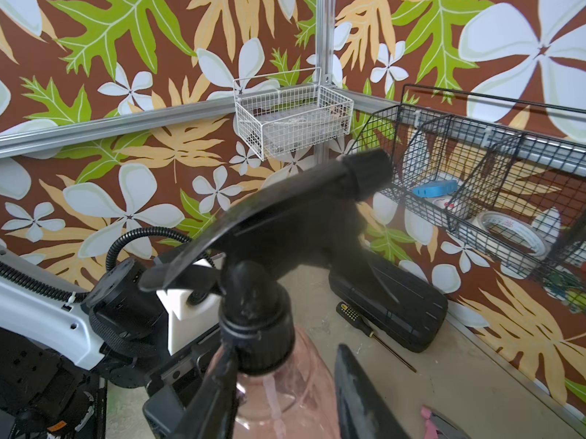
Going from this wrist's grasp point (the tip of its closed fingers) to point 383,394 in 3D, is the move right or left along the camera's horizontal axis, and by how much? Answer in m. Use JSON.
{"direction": "right", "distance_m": 0.173}

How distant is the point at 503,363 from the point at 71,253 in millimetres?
1002

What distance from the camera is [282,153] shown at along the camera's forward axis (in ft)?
1.922

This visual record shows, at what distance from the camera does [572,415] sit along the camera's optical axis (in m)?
0.457

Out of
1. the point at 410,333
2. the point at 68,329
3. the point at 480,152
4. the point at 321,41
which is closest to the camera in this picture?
the point at 68,329

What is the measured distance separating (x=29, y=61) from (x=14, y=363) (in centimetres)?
45.6

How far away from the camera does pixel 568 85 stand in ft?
1.114

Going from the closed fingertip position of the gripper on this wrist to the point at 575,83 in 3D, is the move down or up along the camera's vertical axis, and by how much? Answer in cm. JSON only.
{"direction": "up", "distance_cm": 21.6}

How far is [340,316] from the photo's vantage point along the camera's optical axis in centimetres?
60.0

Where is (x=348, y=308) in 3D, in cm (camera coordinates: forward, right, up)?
(58.7, 12.9, -19.6)

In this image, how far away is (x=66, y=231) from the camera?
563 mm

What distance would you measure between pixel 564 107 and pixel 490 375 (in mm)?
453

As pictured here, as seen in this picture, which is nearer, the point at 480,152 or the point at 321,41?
the point at 480,152

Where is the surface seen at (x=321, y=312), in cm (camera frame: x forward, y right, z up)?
(61.1, 6.8, -21.3)

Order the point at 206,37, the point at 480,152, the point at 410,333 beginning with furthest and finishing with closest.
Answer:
the point at 206,37, the point at 410,333, the point at 480,152

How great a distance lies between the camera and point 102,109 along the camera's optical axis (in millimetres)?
495

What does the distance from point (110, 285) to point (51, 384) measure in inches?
11.23

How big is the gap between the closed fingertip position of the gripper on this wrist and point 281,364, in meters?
0.003

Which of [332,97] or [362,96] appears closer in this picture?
[362,96]

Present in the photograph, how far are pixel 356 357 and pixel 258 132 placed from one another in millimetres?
500

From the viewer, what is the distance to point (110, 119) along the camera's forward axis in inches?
19.64

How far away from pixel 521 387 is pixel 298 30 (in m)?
0.870

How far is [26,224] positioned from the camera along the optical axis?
0.515 metres

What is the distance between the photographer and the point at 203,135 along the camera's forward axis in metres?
0.629

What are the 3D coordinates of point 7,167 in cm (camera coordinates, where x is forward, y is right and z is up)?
(45.8, -55.5, 9.5)

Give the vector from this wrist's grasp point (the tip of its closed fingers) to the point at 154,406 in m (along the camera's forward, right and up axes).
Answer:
(0.074, -0.094, -0.072)

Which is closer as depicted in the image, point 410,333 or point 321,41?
point 410,333
